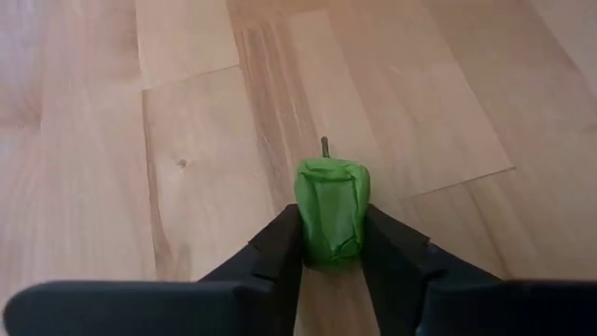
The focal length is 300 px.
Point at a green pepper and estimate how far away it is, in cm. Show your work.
Position in the image: (332, 189)
Edges: (332, 159), (332, 268)
Size in the image = 268 - 159 = 109 px
Actual size ~ 3.5 cm
Depth = focal length * actual size / size in the image = 300 * 3.5 / 109 = 9.6 cm
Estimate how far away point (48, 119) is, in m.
0.135
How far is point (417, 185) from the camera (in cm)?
11.6
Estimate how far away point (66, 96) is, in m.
0.139
